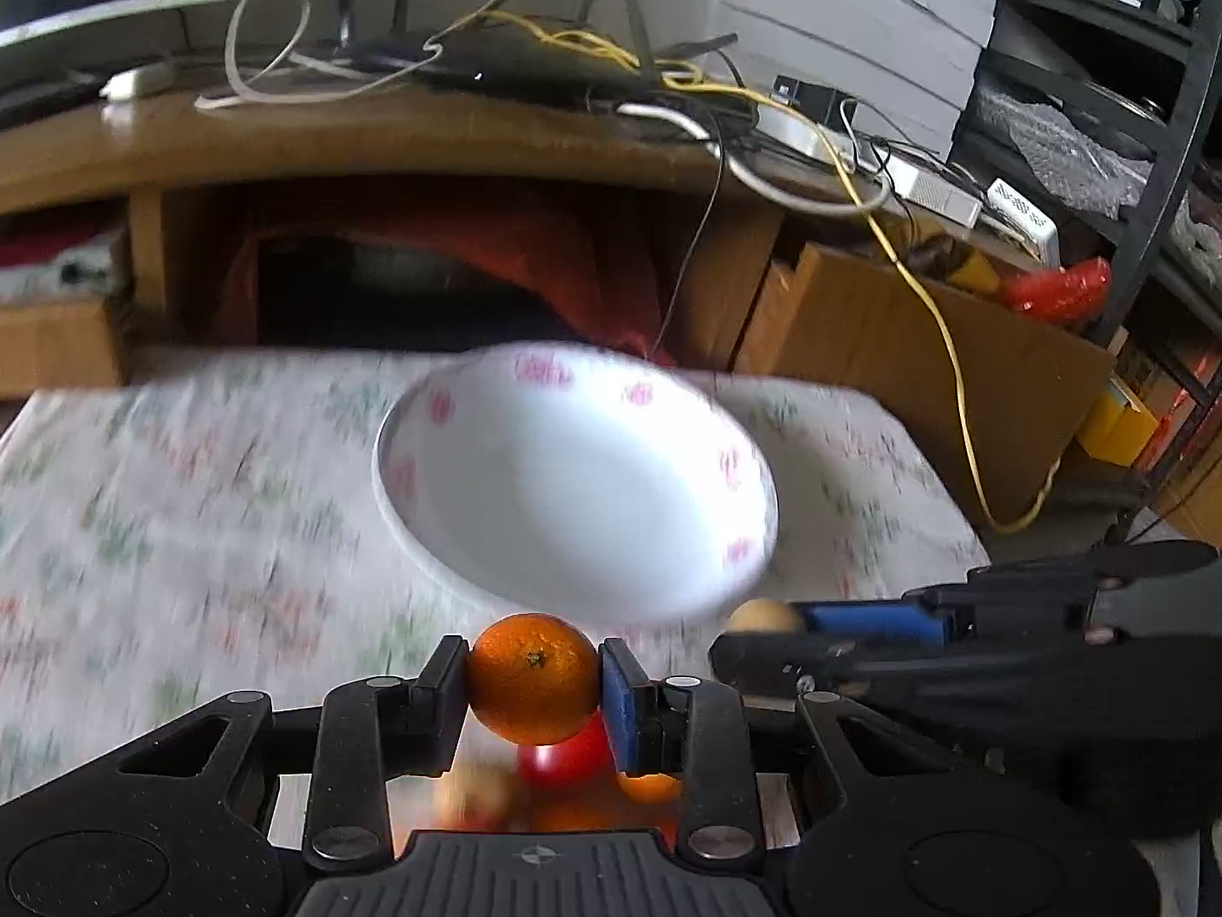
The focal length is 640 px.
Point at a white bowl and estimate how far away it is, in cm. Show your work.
Pixel: (574, 511)
Edge pixels: (377, 431), (775, 540)
Size in pixels = √((775 − 377)² + (540 − 431)²) = 413 px
Real size ≈ 17.9 cm
Distance from the camera = focal length × real size ÷ size in pixels = 640 × 17.9 ÷ 413 = 27.7 cm
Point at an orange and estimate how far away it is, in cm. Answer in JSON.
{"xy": [533, 678], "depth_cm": 13.8}
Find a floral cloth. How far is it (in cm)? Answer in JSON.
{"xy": [139, 546], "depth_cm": 24.0}
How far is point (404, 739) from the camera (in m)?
0.106
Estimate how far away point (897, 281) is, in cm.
36.5
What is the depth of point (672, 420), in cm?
33.3
